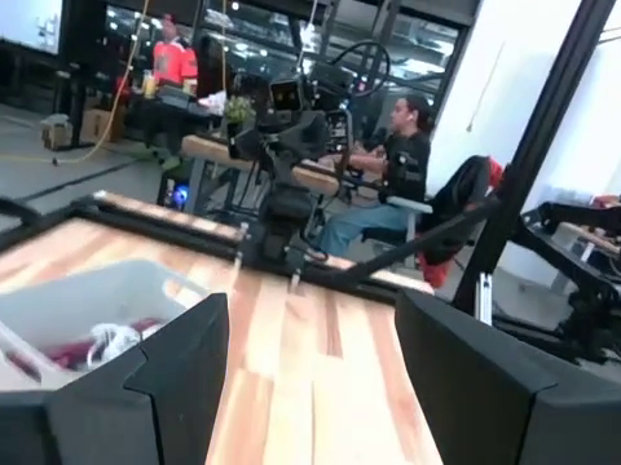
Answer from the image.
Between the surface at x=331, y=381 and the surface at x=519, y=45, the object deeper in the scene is the surface at x=519, y=45.
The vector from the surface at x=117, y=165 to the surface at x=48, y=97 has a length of 5.1 ft.
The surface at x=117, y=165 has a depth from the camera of 13.4 ft.
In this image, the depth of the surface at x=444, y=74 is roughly 15.1 ft.
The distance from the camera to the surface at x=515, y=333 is 2.6 ft.
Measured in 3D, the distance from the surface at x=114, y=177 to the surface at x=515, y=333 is 12.3 ft.
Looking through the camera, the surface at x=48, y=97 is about 15.3 ft away.
